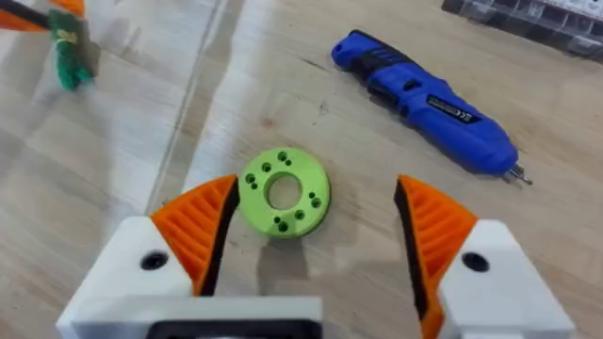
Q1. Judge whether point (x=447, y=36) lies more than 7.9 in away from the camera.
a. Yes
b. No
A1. a

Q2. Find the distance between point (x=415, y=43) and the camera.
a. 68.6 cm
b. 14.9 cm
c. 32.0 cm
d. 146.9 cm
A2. c

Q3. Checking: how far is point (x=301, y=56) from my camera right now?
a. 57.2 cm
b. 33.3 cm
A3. b

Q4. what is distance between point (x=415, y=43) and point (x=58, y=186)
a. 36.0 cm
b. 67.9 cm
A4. a

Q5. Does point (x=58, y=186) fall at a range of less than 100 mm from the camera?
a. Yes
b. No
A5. b

